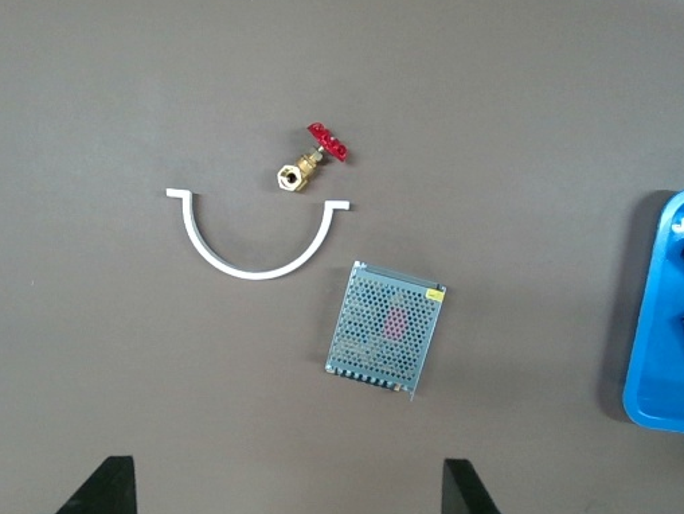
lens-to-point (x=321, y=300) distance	59.0 cm
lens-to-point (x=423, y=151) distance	58.1 cm
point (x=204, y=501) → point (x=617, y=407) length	50.0 cm
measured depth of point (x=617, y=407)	60.3 cm
